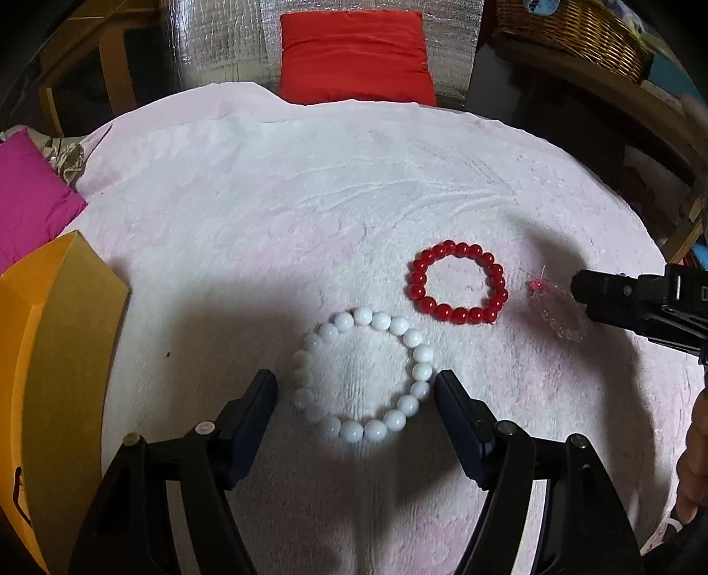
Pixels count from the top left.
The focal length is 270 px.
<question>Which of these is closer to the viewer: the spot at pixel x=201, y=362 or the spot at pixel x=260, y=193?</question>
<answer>The spot at pixel x=201, y=362</answer>
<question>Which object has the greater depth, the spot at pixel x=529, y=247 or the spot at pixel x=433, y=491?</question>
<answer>The spot at pixel x=529, y=247</answer>
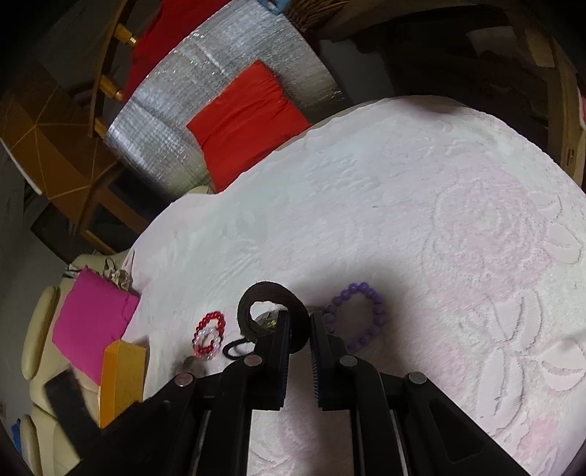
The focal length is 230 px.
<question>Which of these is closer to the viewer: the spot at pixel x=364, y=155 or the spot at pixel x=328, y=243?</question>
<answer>The spot at pixel x=328, y=243</answer>
